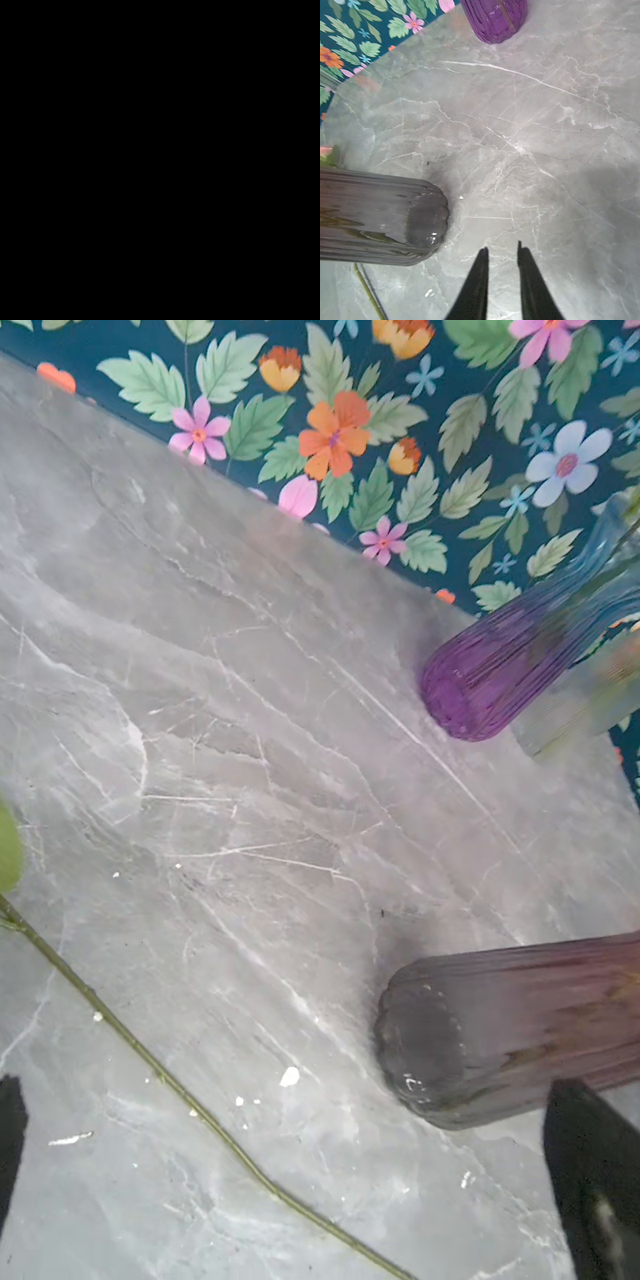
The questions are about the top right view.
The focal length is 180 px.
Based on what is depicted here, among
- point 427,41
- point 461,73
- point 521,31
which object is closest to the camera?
point 521,31

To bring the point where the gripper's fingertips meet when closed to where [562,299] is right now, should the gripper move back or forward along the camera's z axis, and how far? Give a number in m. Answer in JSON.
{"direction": "forward", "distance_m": 0.062}

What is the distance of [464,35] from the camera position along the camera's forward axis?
39.9 cm

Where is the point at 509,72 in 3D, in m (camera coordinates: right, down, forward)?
(0.049, -0.133, 0.285)

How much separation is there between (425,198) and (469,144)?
9.8 centimetres

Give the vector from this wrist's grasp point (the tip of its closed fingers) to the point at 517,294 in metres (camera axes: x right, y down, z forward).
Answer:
(0.027, 0.077, 0.084)

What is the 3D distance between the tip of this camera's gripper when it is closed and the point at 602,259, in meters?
0.116

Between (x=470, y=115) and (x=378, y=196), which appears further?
(x=470, y=115)

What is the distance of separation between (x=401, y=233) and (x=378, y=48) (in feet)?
2.181

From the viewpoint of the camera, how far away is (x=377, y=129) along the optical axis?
466 millimetres

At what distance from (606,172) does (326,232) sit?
0.875ft

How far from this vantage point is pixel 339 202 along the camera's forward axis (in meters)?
0.185

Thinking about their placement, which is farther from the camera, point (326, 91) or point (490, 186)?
point (326, 91)

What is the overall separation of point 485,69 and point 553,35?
0.397 feet

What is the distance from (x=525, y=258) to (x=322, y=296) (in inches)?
17.31

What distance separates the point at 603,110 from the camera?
7.29 inches

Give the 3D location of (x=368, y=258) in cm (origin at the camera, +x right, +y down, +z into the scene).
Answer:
(-11.2, 9.5, 20.5)

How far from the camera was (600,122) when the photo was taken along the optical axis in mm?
183

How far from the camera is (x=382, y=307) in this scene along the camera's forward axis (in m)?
0.274

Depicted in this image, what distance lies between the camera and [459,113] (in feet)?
1.051

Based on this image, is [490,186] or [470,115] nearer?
[490,186]

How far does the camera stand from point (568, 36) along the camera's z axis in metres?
0.243

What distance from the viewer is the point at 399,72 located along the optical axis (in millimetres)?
515

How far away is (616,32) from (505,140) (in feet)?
0.628

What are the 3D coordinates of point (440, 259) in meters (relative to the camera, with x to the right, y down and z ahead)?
(-0.049, 0.121, 0.245)

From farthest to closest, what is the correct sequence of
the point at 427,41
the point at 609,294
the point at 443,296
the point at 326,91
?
the point at 326,91 → the point at 427,41 → the point at 443,296 → the point at 609,294

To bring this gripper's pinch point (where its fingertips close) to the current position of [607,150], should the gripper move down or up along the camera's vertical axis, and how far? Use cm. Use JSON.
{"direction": "up", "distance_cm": 5.7}
